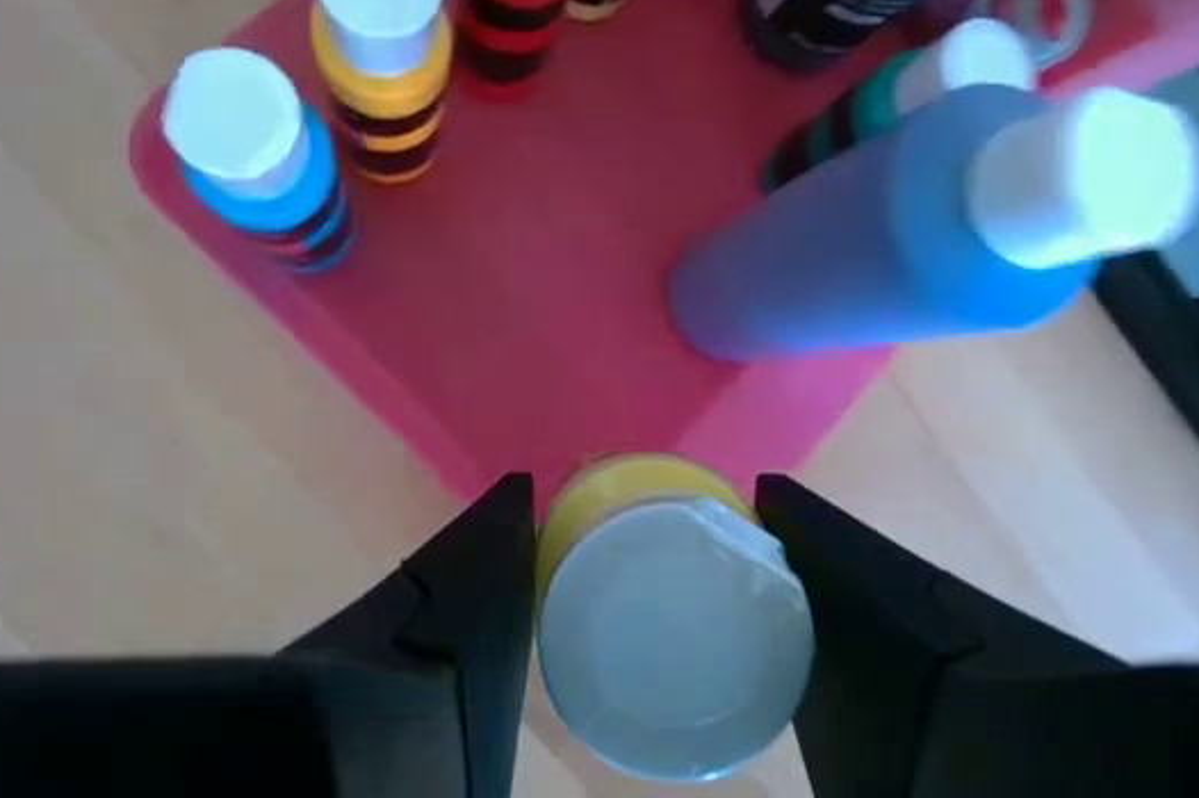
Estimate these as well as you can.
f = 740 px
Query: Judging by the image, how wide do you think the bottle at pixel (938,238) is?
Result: 4.5 cm.
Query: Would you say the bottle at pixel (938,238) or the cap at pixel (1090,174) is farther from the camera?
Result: The bottle.
